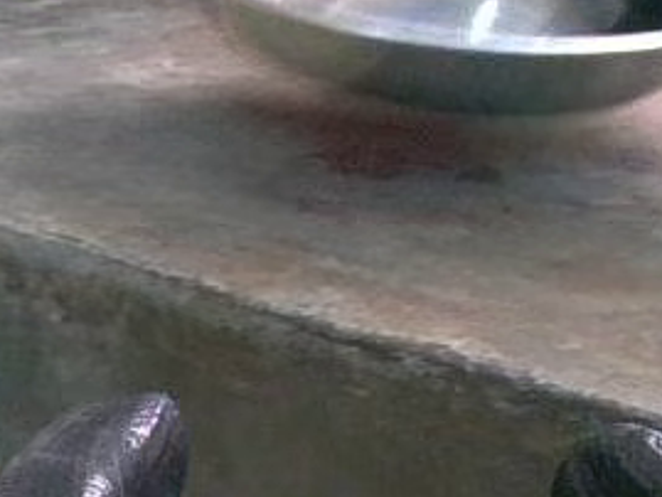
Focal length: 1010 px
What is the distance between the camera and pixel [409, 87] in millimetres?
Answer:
235 millimeters
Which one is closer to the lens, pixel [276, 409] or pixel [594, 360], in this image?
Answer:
pixel [594, 360]
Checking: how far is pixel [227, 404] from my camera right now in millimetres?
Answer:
197 millimeters
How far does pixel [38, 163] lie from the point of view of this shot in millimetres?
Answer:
253 millimeters
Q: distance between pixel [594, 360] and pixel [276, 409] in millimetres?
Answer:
61 millimeters
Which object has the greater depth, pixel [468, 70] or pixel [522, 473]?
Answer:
pixel [468, 70]
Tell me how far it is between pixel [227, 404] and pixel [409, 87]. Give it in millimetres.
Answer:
86 millimeters
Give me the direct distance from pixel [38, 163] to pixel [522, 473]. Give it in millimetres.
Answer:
150 millimeters
